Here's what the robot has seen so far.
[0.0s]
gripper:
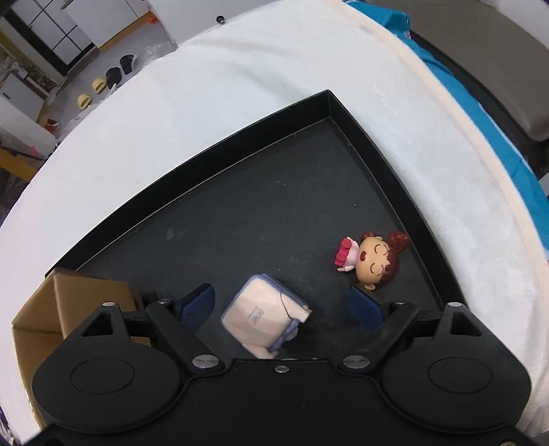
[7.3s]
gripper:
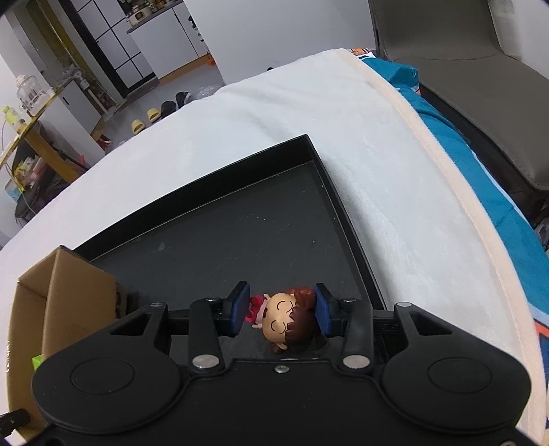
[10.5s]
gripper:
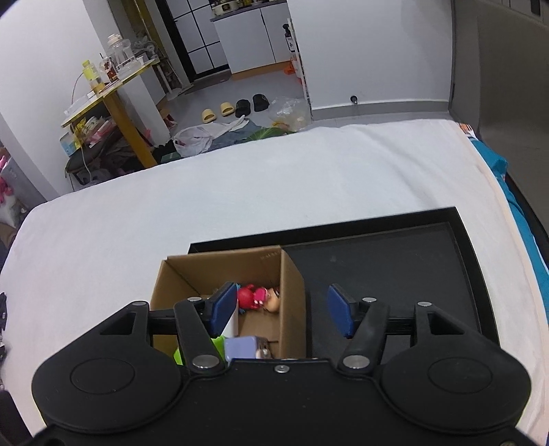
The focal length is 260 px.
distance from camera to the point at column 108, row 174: 123 centimeters
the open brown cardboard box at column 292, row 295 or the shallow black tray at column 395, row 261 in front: the open brown cardboard box
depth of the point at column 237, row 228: 42 centimeters
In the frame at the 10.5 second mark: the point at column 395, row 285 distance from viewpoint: 29 centimeters
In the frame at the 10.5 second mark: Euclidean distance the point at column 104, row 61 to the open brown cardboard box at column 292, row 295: 136 centimeters
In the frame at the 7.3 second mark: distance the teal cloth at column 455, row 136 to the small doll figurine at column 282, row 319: 25 centimeters
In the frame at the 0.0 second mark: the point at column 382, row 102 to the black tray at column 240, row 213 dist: 16 centimeters
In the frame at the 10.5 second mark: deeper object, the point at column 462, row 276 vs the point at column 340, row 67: the point at column 340, row 67
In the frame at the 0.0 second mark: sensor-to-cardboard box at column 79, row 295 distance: 13 centimeters
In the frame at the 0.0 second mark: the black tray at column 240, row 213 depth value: 21 centimeters
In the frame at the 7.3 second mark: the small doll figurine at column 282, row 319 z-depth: 12 centimeters
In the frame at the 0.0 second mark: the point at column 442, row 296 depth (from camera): 15 centimeters
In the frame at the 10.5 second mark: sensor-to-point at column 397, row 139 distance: 46 centimeters
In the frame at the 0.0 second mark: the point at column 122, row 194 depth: 26 centimeters
